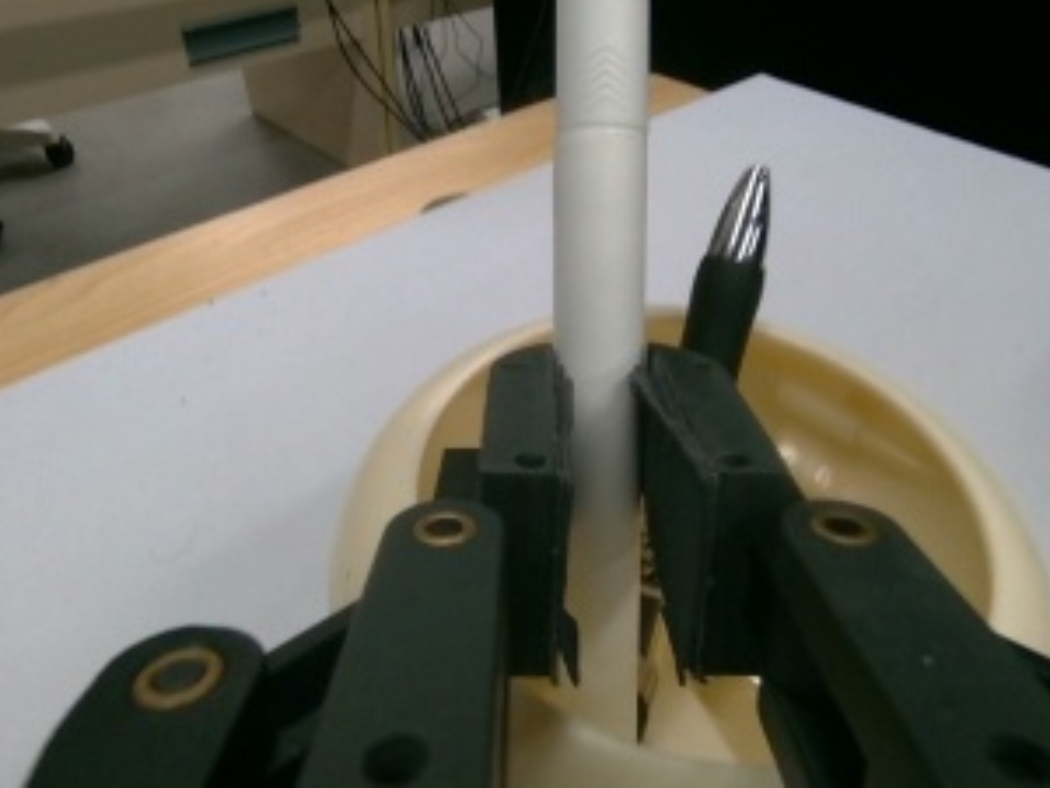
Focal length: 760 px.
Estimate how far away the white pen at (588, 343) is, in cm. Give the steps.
True size: about 1.2 cm
Edges: (555, 343), (643, 345)
Size in pixels = sqrt((643 - 555)^2 + (345 - 343)^2) = 88 px
Depth = focal length * true size / size in pixels = 760 * 1.2 / 88 = 10.4 cm
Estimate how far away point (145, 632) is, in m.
0.194
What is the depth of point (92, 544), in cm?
21.3
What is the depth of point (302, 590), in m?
0.204
